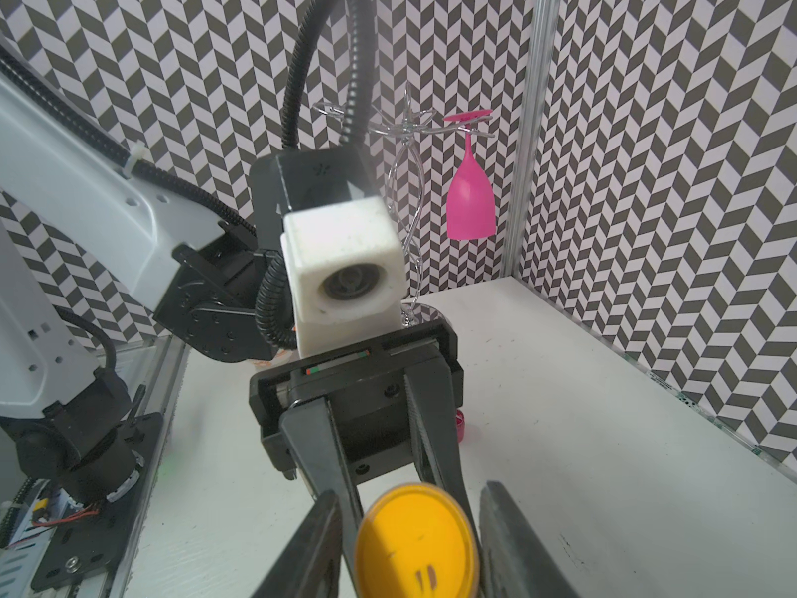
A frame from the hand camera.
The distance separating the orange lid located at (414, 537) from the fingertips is 1.8 cm.
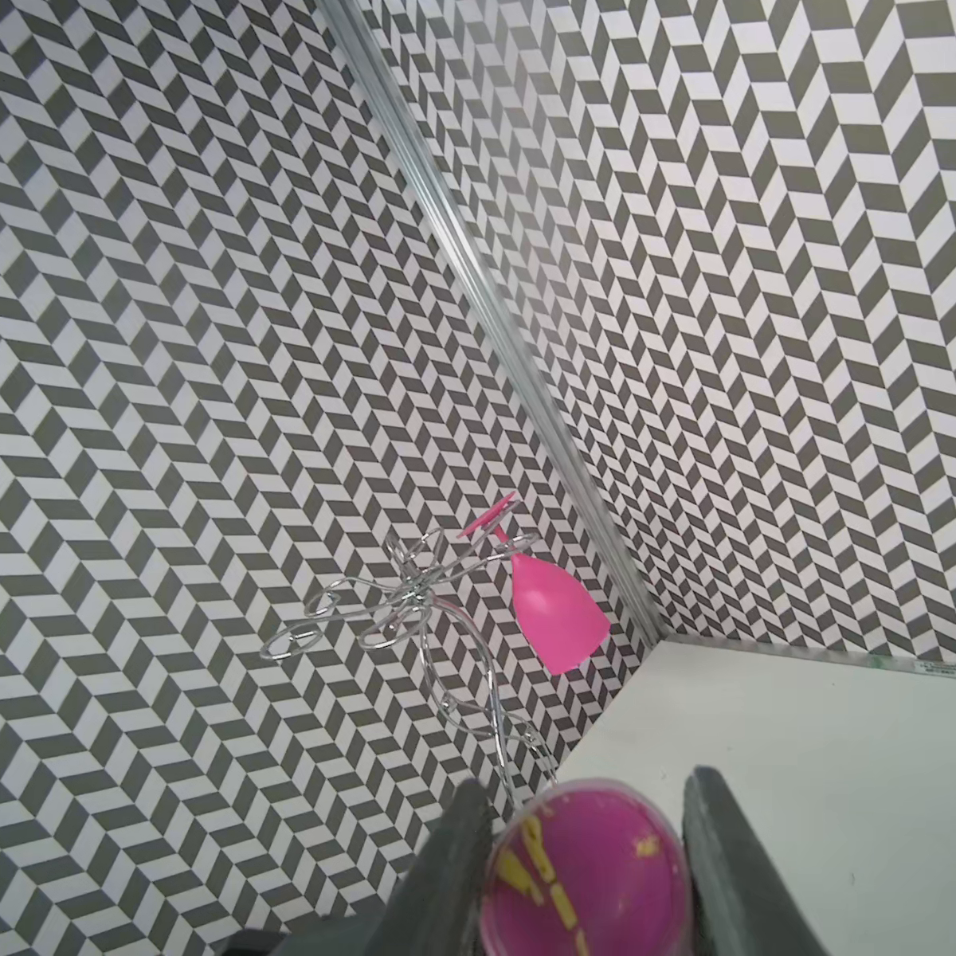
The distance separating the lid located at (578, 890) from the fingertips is 1.6 cm.
